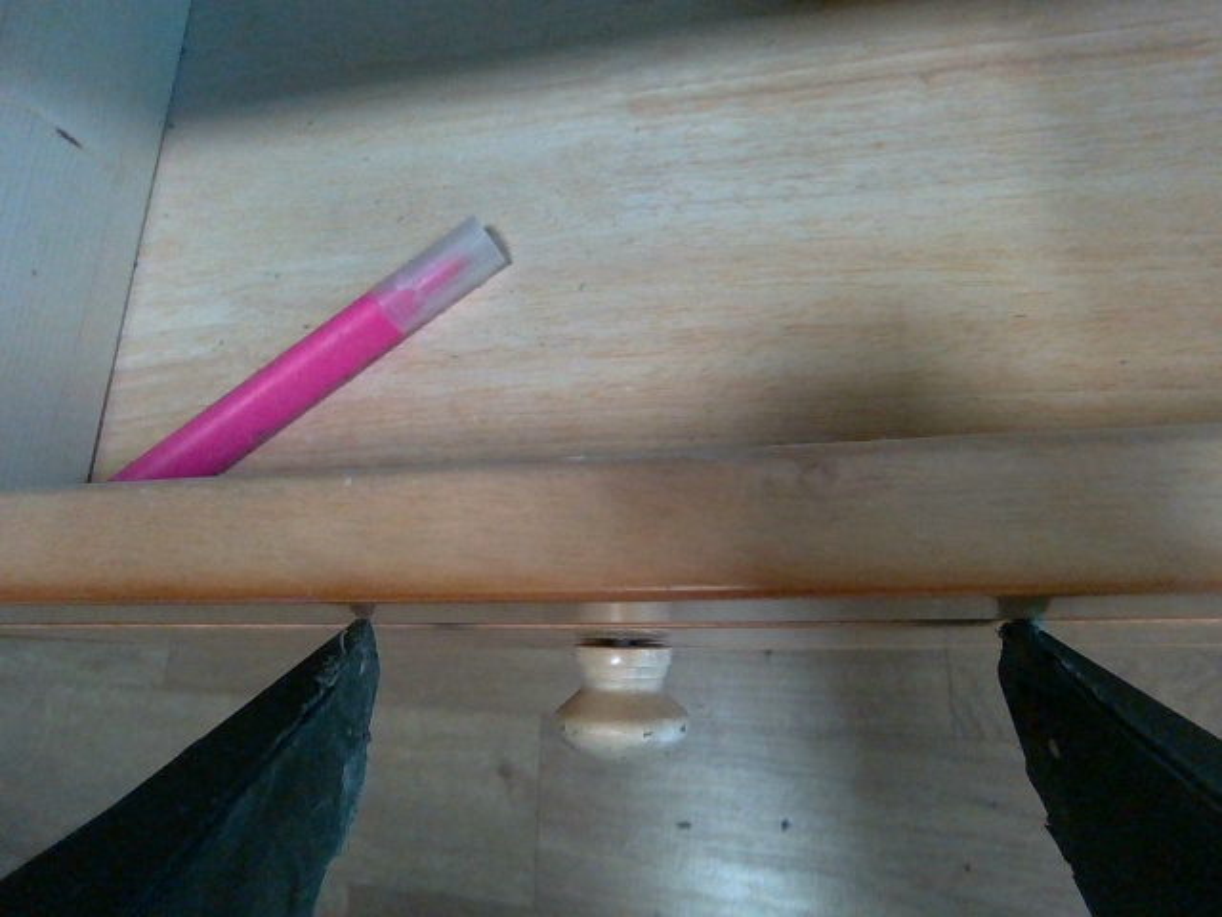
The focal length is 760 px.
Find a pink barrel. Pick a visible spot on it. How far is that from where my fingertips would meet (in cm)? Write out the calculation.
Where the fingertips would meet: pixel (672, 639), depth ~ 10.0 cm
Pink barrel: pixel (249, 405), depth ~ 20.6 cm
Ahead = object depth - fingertip depth = 20.6 - 10.0 = 10.6 cm
Right of the fingertips ~ -10.7 cm
Down from the fingertips ~ -4.0 cm
Total distance = sqrt(ahead**2 + right**2 + down**2) = sqrt(10.6**2 + (-10.7)**2 + (-4.0)**2) = 15.6 cm
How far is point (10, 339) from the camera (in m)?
0.198
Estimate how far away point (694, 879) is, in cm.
42.5
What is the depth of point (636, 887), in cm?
43.1
